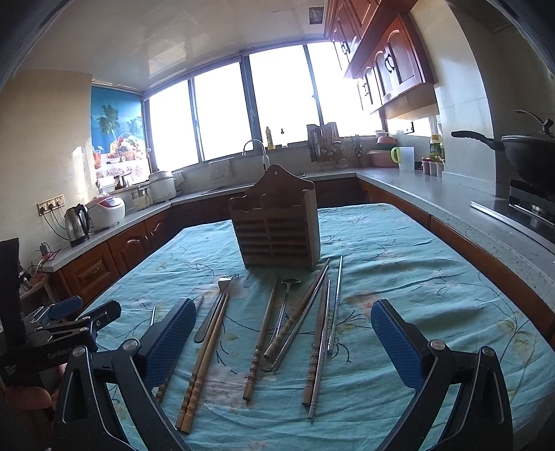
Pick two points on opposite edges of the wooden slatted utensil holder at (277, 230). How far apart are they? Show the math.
Actual span ≈ 19.1 cm
Edge pixels: (269, 167), (278, 266)
Apparent span = sqrt((278 - 269)^2 + (266 - 167)^2) = 99 px
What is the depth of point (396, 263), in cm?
32.5
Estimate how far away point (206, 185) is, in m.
2.027
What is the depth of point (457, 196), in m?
0.473
